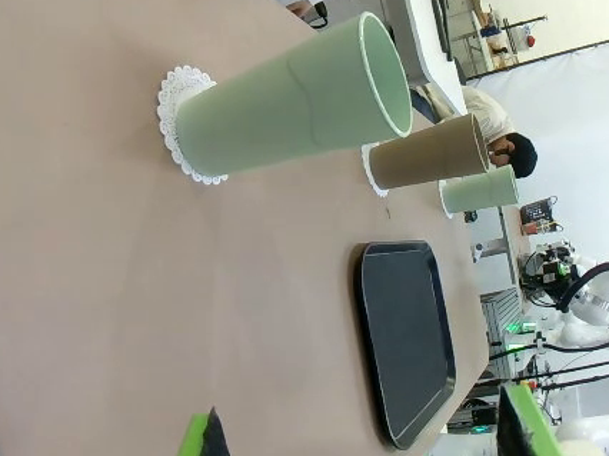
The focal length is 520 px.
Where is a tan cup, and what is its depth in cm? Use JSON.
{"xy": [445, 150], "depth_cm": 68.6}
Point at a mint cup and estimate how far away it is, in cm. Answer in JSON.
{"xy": [335, 93], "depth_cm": 30.7}
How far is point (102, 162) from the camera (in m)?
0.292
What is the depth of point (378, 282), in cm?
66.2
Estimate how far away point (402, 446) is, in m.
0.596
